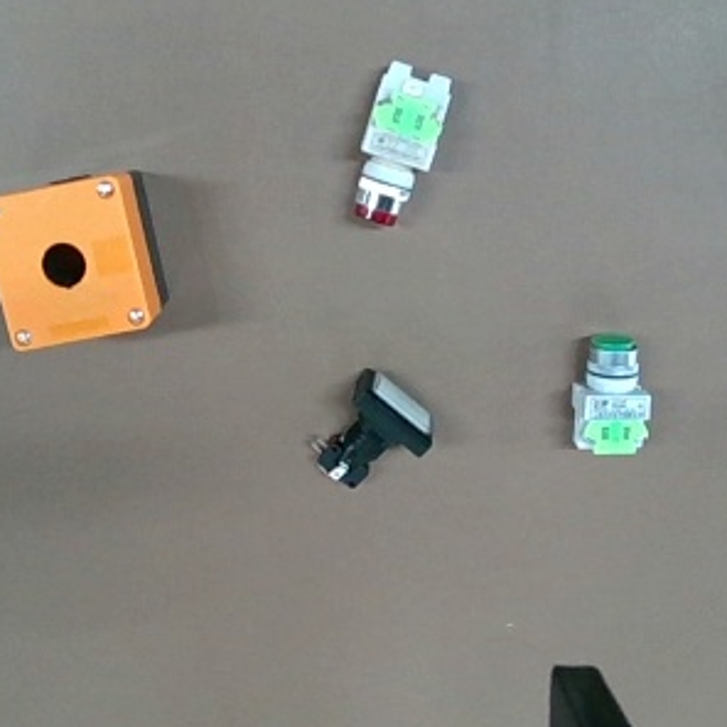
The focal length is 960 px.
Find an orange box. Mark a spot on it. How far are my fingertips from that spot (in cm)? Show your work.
Where the fingertips would meet: at (277, 692), depth ≈ 16.4 cm
Orange box: at (69, 246), depth ≈ 47.5 cm
Ahead = object depth − fingertip depth = 47.5 − 16.4 = 31.1 cm
Right of the fingertips ≈ -12.3 cm
Down from the fingertips ≈ -10.5 cm
Straight-line distance = √(ahead² + right² + down²) = √(31.1² + (-12.3)² + (-10.5)²) = 35.1 cm
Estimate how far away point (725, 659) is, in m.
0.592
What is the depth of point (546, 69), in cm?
50.9
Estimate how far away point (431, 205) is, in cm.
52.5
